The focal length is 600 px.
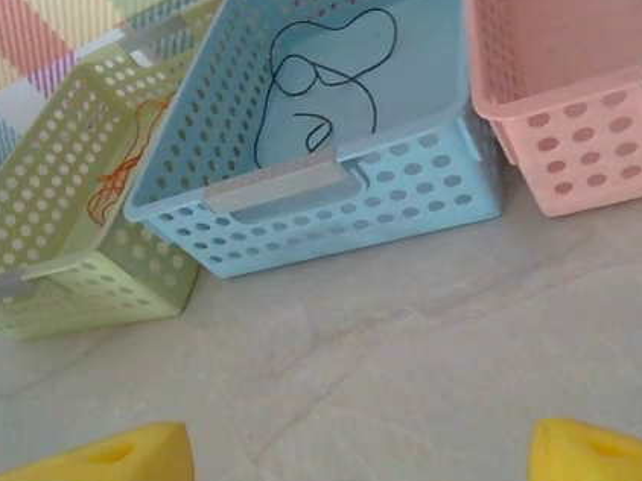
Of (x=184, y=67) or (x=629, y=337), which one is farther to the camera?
(x=184, y=67)

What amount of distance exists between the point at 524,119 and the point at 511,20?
0.184 m

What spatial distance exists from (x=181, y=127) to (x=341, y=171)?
0.554 feet

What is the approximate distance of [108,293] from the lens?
38.9 centimetres

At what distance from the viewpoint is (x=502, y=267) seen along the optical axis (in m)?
0.294

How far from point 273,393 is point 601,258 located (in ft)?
0.589

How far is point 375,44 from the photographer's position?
0.483 metres

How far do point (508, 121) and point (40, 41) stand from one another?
60.7 cm

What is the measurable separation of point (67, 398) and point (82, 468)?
376 mm

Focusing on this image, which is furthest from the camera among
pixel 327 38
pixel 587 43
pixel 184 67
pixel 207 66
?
pixel 184 67

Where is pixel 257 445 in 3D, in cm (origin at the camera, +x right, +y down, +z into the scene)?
(-3.2, 10.4, 30.8)

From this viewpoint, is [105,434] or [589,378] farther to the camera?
[105,434]

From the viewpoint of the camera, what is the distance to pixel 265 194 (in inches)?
11.81

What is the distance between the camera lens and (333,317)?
333mm

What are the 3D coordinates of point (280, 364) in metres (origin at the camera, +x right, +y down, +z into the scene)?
(-0.022, 0.068, 0.333)

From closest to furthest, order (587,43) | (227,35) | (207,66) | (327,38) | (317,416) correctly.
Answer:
(317,416)
(587,43)
(207,66)
(227,35)
(327,38)

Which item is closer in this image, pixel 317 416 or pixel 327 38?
pixel 317 416

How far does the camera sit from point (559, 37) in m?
0.371

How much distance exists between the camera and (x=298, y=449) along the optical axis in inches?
11.54

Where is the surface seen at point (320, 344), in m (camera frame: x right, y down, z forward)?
(0.000, 0.056, 0.327)

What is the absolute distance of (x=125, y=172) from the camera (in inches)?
22.85

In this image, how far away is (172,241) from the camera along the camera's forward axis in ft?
1.208

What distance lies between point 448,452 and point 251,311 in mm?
160
